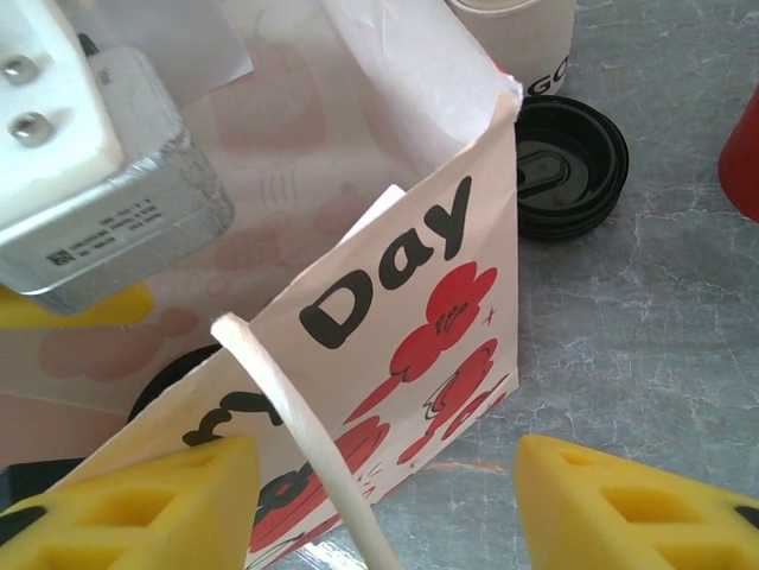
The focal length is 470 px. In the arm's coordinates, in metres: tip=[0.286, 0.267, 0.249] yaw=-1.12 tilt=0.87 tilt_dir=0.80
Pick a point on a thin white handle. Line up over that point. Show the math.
Thin white handle: at (230, 329)
Where the gripper would land: (386, 455)
Error right in the picture ≈ -0.010 m
Error up in the picture ≈ 0.018 m
Picture right, in the arm's axes = (cos(yaw), sin(yaw)) = (cos(-1.12), sin(-1.12)) = (0.436, -0.900)
Picture up, in the arm's axes = (-sin(yaw), cos(yaw)) = (0.900, 0.436)
Move = error right × picture right + error up × picture up = -0.010 × (0.436, -0.900) + 0.018 × (0.900, 0.436) = (0.012, 0.017) m
New position = tip + move = (0.286, 0.267) + (0.012, 0.017) = (0.298, 0.284) m
Length of the move = √(0.012² + 0.017²) = 0.021 m
Lined up before moving (within 0.02 m)? 0.021 ≥ 0.02, so no
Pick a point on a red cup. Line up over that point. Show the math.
Red cup: at (739, 160)
Where the gripper would land: (386, 455)
Error right in the picture ≈ 0.145 m
Error up in the picture ≈ 0.163 m
Picture right, in the arm's axes = (cos(yaw), sin(yaw)) = (cos(-1.12), sin(-1.12)) = (0.436, -0.900)
Picture up, in the arm's axes = (-sin(yaw), cos(yaw)) = (0.900, 0.436)
Move = error right × picture right + error up × picture up = 0.145 × (0.436, -0.900) + 0.163 × (0.900, 0.436) = (0.210, -0.059) m
New position = tip + move = (0.286, 0.267) + (0.210, -0.059) = (0.496, 0.208) m
Length of the move = √(0.210² + (-0.059)²) = 0.218 m
Lined up before moving (within 0.02 m)? 0.218 ≥ 0.02, so no
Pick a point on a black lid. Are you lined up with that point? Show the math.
Black lid: at (573, 159)
Where the gripper would land: (386, 455)
Error right in the picture ≈ 0.055 m
Error up in the picture ≈ 0.179 m
Picture right, in the arm's axes = (cos(yaw), sin(yaw)) = (cos(-1.12), sin(-1.12)) = (0.436, -0.900)
Picture up, in the arm's axes = (-sin(yaw), cos(yaw)) = (0.900, 0.436)
Move = error right × picture right + error up × picture up = 0.055 × (0.436, -0.900) + 0.179 × (0.900, 0.436) = (0.185, 0.029) m
New position = tip + move = (0.286, 0.267) + (0.185, 0.029) = (0.471, 0.296) m
Length of the move = √(0.185² + 0.029²) = 0.187 m
Lined up (within 0.02 m)? 0.187 ≥ 0.02, so no
